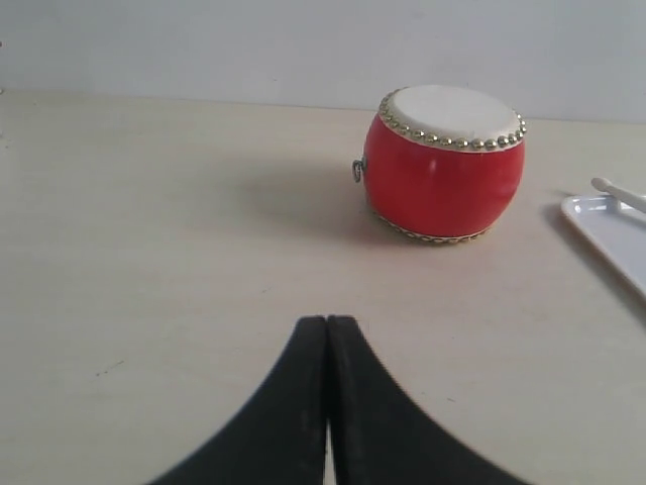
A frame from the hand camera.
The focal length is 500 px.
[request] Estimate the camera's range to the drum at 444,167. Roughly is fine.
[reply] 38 cm
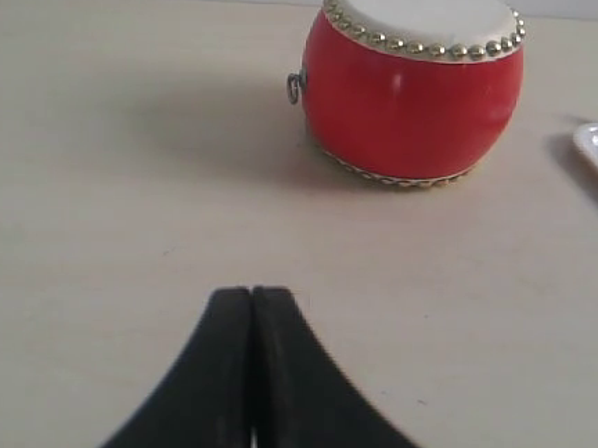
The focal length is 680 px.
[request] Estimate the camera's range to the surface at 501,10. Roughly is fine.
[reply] 42 cm
